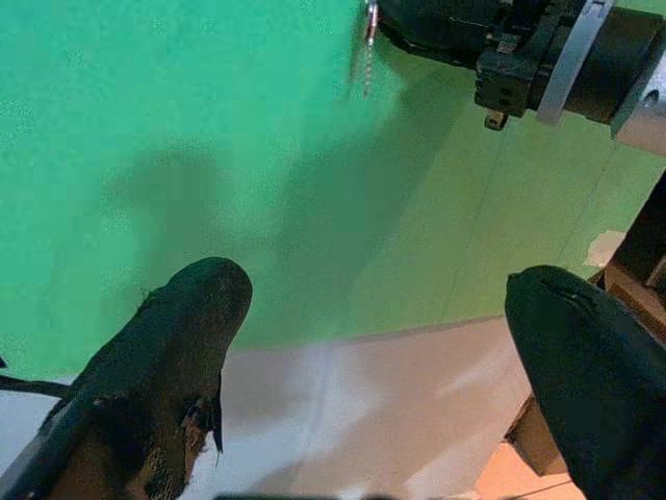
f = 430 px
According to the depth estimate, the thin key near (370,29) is 22.9 cm from the camera.
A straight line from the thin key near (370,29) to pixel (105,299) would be 23.5 cm long.
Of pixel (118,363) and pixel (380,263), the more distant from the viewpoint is pixel (380,263).
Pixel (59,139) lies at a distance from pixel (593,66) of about 25.4 cm.
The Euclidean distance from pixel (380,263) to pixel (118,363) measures 28.5 cm.
